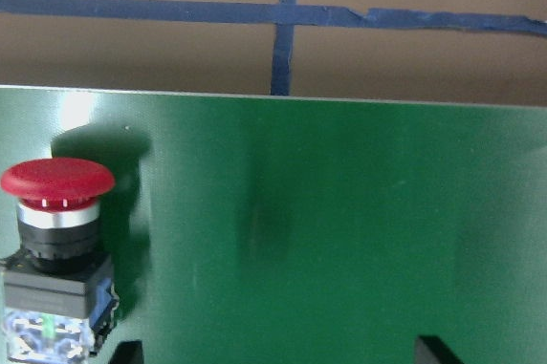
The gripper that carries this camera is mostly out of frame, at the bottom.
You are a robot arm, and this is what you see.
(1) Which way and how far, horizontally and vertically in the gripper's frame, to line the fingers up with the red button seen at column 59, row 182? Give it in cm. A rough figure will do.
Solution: 8 centimeters to the left, then 6 centimeters up
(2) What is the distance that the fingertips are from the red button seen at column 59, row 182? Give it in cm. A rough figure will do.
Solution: approx 10 centimeters
